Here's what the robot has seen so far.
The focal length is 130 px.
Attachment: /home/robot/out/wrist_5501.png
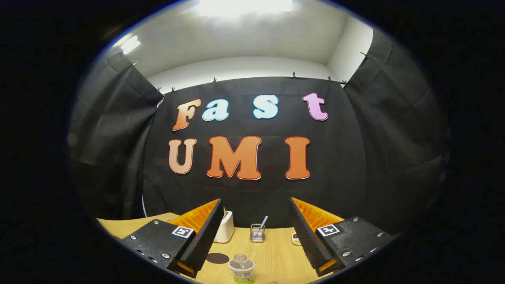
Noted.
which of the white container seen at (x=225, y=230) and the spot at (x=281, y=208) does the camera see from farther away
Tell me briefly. the spot at (x=281, y=208)
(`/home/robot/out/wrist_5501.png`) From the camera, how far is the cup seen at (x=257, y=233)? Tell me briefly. Around 500 mm.
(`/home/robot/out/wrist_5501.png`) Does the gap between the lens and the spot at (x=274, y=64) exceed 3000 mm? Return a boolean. False
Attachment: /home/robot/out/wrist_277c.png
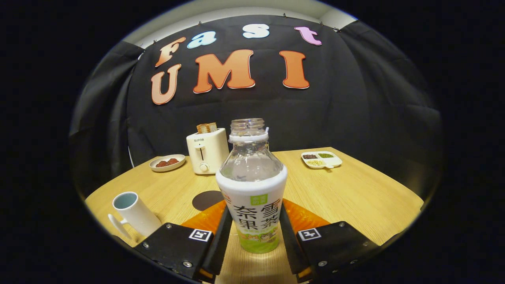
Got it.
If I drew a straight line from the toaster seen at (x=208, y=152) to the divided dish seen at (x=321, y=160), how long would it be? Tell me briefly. Roughly 411 mm in a straight line.
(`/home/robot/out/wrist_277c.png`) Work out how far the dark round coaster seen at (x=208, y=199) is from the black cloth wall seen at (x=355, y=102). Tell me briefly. I get 915 mm.
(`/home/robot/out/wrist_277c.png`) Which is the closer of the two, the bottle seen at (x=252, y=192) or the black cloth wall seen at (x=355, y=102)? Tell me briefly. The nearer one is the bottle.
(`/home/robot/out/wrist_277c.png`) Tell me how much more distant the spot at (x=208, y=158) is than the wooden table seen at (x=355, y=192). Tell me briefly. About 167 mm further away.
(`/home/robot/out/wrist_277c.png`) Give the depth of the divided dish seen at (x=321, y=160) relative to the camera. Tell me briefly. Its depth is about 446 mm.
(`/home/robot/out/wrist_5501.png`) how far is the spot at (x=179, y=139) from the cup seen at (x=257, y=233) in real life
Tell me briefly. roughly 969 mm
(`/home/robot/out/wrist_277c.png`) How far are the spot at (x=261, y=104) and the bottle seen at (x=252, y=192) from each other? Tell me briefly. Around 605 mm, point to point.
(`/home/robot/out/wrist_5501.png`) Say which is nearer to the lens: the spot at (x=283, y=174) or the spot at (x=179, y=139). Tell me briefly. The closer one is the spot at (x=283, y=174).
